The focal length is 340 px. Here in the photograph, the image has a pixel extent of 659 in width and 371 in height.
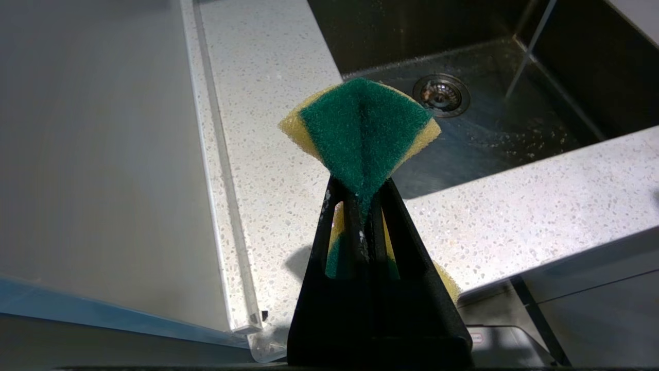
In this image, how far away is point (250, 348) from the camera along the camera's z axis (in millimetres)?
283

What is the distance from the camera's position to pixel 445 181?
0.603 meters

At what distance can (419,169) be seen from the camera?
615mm

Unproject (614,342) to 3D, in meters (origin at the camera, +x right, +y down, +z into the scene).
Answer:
(0.659, 0.350, 0.770)

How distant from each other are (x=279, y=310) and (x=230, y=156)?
0.173 m

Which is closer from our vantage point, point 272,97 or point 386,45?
point 272,97

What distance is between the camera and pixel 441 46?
723mm

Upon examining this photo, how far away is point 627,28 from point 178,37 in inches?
24.78

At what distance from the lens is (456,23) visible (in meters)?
0.677

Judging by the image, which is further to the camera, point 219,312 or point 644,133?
point 644,133

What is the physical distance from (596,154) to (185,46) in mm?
477

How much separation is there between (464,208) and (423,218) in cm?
4.2

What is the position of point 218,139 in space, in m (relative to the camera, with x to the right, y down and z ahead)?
(-0.113, -0.051, 0.339)

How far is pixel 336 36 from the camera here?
0.625 meters

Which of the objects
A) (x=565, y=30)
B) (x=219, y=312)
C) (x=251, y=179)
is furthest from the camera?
(x=565, y=30)

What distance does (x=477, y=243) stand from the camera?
1.025 ft

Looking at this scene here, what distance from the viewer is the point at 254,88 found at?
1.356ft

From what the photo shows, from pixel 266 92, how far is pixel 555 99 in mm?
596

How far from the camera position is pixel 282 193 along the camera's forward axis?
1.134ft

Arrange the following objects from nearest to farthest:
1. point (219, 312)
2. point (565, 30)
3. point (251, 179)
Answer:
1. point (219, 312)
2. point (251, 179)
3. point (565, 30)

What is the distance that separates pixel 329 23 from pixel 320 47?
19.5 cm

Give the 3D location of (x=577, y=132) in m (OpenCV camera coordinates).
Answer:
(0.473, -0.111, 0.633)
